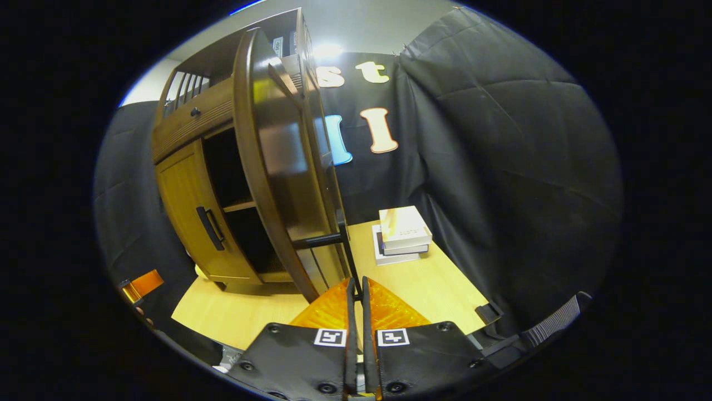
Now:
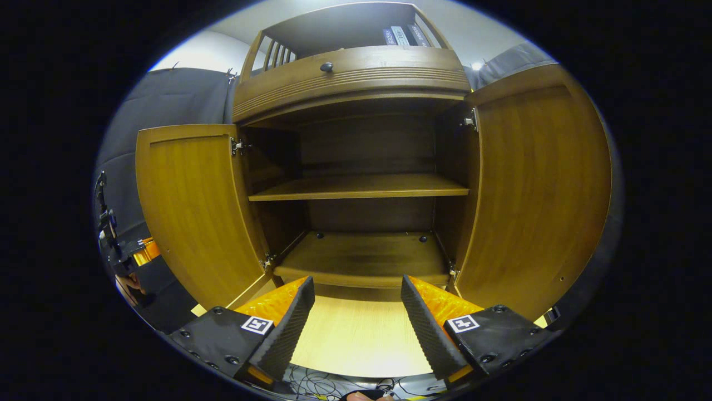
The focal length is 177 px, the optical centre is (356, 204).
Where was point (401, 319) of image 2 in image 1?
hidden
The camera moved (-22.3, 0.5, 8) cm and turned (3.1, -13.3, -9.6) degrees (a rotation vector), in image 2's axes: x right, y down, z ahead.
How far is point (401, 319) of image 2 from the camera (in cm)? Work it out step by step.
Same point in image 1: hidden, so can't triangulate
Estimated depth: about 38.4 cm
